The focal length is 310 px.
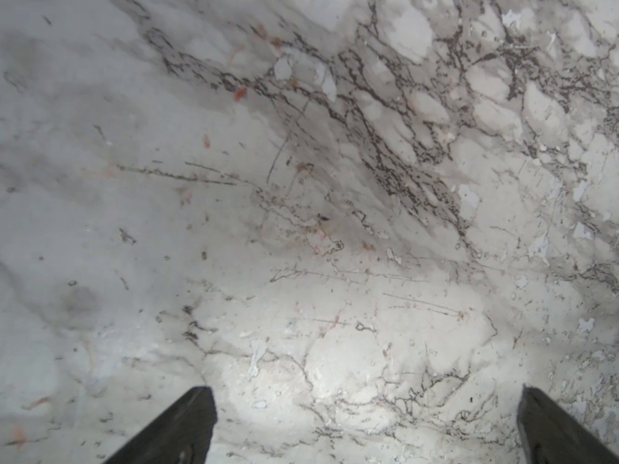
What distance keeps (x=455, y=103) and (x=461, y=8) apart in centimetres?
4.1

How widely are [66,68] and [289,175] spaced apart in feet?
0.253

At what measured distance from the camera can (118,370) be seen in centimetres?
13.1

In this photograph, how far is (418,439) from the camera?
162 mm

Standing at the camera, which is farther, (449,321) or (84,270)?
(449,321)

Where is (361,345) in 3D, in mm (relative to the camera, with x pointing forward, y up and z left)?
(148, -50, -26)

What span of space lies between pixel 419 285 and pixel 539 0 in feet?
0.496

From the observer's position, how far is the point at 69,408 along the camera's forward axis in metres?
0.130

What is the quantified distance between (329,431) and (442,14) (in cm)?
19.0

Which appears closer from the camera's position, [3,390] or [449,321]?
[3,390]

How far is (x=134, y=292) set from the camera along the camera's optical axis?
0.420 feet

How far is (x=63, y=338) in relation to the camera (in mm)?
126

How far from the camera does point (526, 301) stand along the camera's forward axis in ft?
0.541

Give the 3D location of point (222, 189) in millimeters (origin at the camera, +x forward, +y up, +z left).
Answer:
(128, 16, 32)

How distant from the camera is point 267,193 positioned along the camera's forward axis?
13.1 centimetres

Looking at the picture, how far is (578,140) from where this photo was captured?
0.157 m

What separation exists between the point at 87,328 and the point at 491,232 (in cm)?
18.0

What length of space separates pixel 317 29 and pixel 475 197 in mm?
105

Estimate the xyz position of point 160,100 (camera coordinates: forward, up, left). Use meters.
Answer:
(0.120, 0.044, 0.051)

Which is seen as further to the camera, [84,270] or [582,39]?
[582,39]

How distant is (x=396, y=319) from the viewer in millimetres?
150
